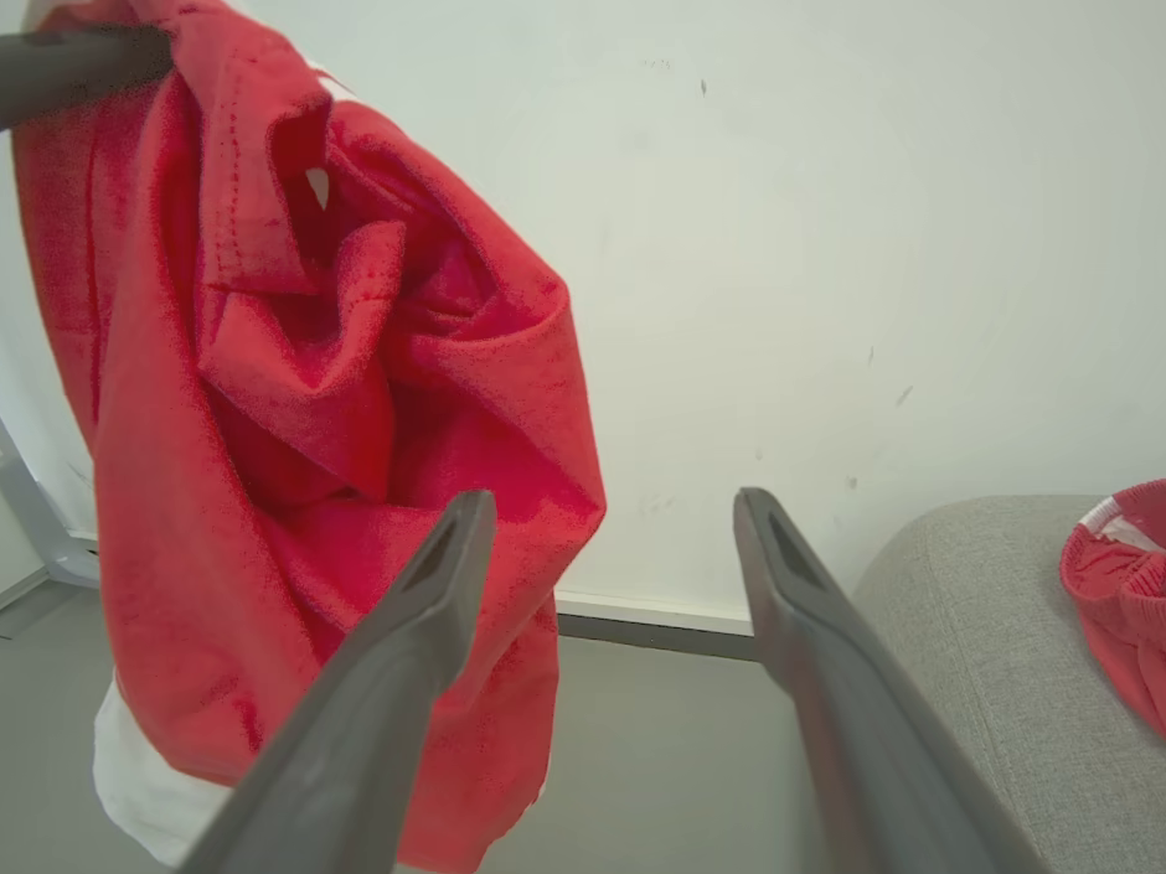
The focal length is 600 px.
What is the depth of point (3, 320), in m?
0.701
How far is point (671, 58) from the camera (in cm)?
43.9
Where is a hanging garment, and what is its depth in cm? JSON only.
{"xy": [314, 407], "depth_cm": 12.7}
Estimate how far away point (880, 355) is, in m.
0.512
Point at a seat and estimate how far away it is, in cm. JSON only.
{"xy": [994, 707], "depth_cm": 28.2}
